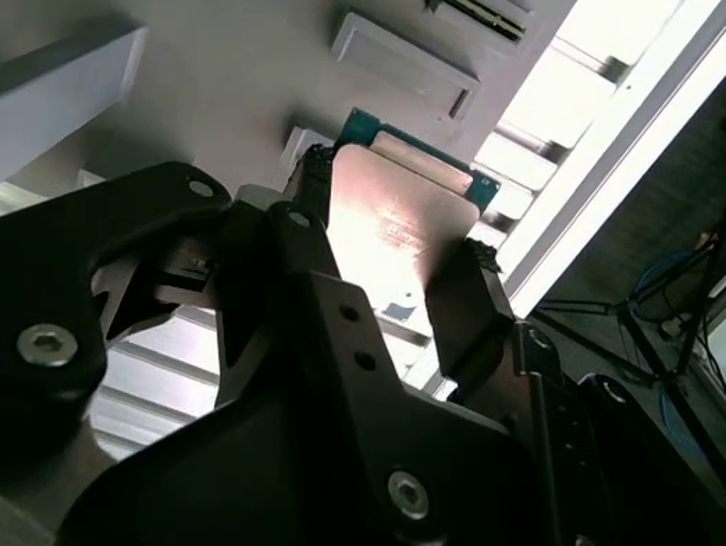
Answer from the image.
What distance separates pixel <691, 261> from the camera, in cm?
About 113.4 cm from the camera.

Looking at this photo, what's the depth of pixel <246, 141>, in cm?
Estimated at 23.5 cm.

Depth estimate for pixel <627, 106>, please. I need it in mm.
Around 233 mm.

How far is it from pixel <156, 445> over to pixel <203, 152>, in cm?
Best guess: 19.4 cm.

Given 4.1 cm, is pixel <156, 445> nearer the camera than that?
no

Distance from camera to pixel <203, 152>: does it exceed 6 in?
yes

